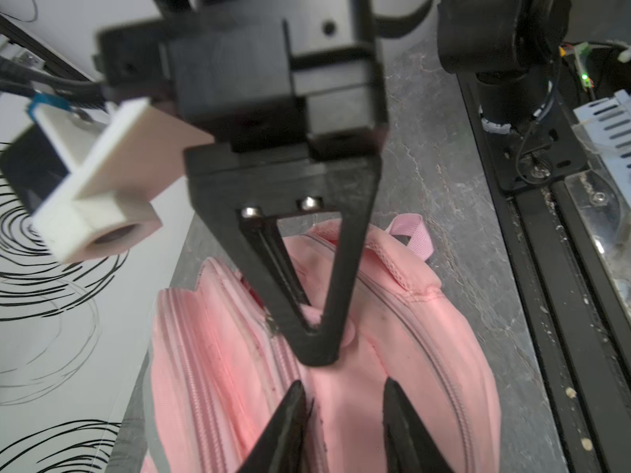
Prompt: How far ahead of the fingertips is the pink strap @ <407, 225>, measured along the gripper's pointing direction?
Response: 24.1 cm

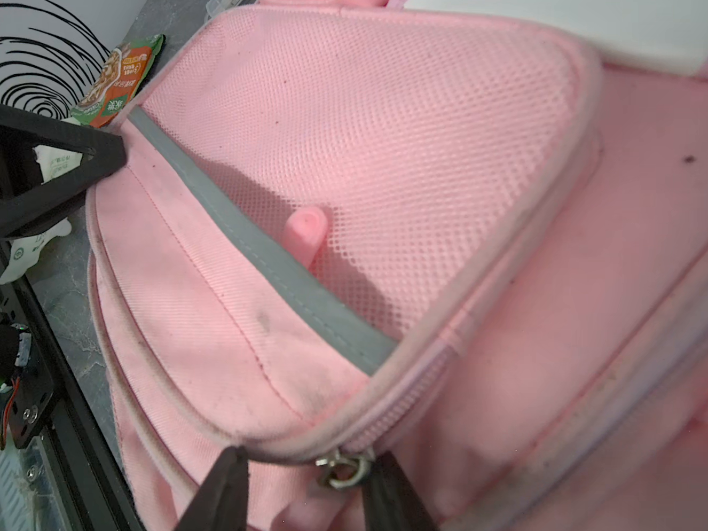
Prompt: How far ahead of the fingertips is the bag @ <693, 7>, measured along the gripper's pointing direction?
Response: 4.8 cm

